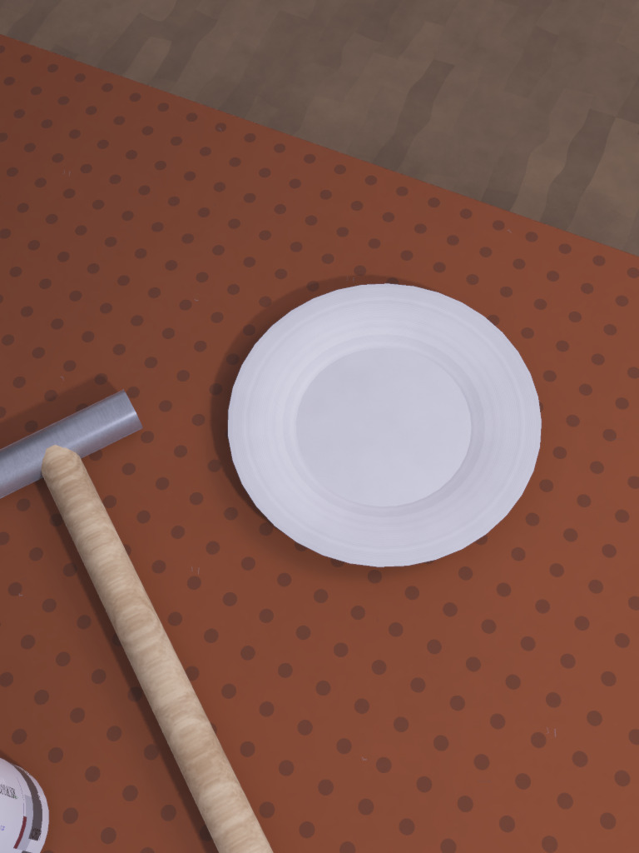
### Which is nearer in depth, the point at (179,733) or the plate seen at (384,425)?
the point at (179,733)

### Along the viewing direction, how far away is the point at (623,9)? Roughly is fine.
1881 millimetres

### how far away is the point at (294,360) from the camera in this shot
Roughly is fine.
688 millimetres

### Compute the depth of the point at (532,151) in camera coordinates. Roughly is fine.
1757 millimetres

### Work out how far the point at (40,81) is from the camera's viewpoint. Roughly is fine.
810 millimetres

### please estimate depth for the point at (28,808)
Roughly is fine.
545 millimetres

